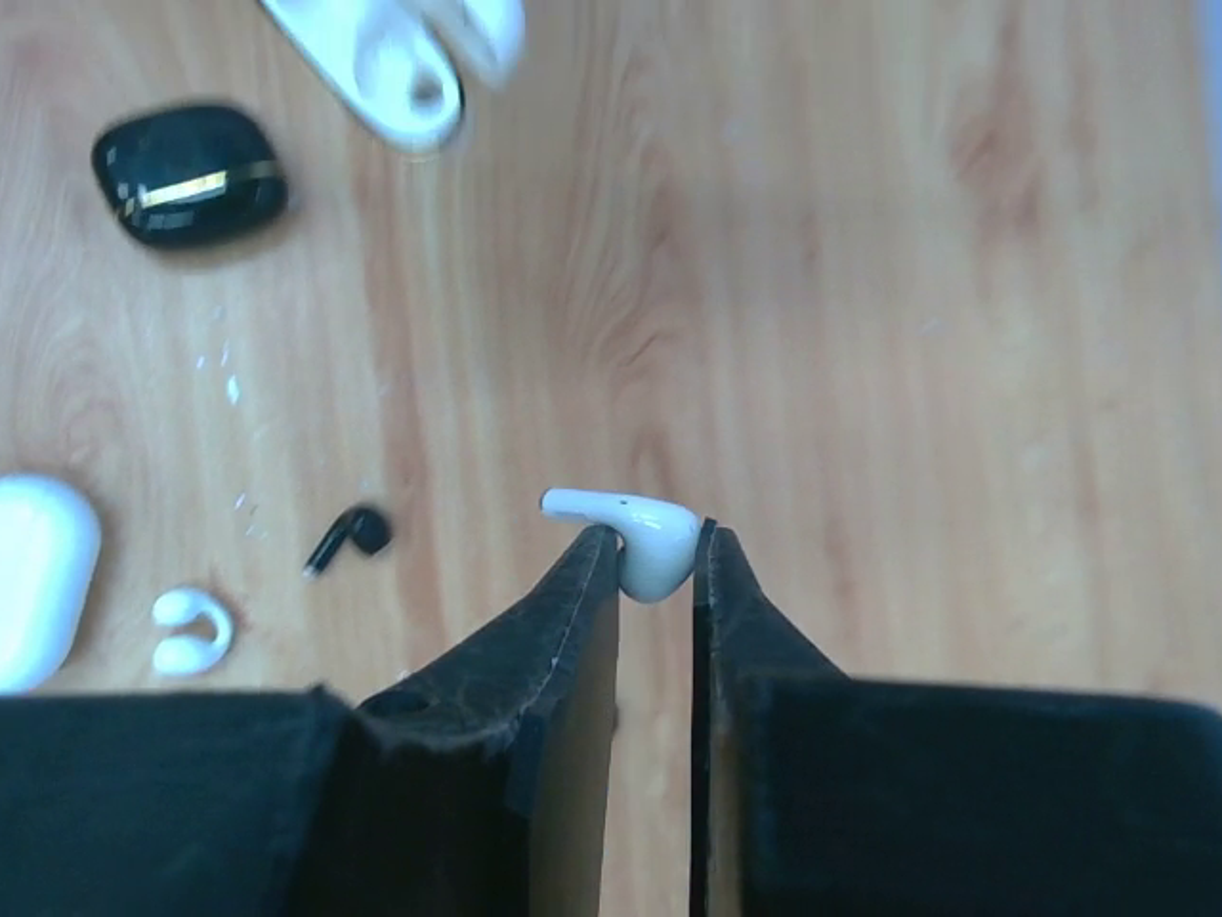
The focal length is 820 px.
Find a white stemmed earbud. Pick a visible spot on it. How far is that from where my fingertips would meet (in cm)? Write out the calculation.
Where the fingertips would meet: pixel (644, 553), depth: about 14.9 cm
White stemmed earbud: pixel (188, 654), depth: about 26.2 cm
Forward = object depth - fingertip depth = 26.2 - 14.9 = 11.3 cm
Right of the fingertips: about -15.2 cm
Down from the fingertips: about 4.7 cm
Total distance = sqrt(forward^2 + right^2 + down^2) = sqrt(11.3^2 + (-15.2)^2 + 4.7^2) = 19.5 cm
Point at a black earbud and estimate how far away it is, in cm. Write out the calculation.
Pixel: (361, 526)
Opposite edges: (315, 549), (386, 521)
Apparent size = sqrt((386 - 315)^2 + (549 - 521)^2) = 76 px
Physical size: about 2.5 cm
Distance = focal length * physical size / apparent size = 820 * 2.5 / 76 = 27.0 cm
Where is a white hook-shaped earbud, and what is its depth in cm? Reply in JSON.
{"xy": [653, 524], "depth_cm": 13.9}
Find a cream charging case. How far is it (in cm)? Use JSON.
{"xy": [8, 574], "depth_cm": 23.7}
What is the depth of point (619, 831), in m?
0.321
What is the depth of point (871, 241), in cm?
37.1
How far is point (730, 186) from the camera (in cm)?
34.8
